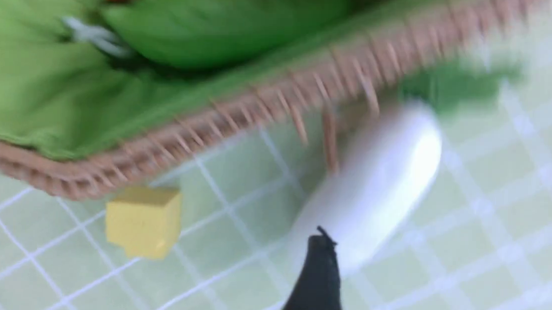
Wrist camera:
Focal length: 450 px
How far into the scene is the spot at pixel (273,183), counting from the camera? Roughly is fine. around 294 millimeters
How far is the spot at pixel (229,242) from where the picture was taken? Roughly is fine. around 306 millimeters
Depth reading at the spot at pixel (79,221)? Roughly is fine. around 314 millimeters
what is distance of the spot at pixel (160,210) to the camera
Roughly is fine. around 267 millimeters
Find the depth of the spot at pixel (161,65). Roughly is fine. around 252 millimeters
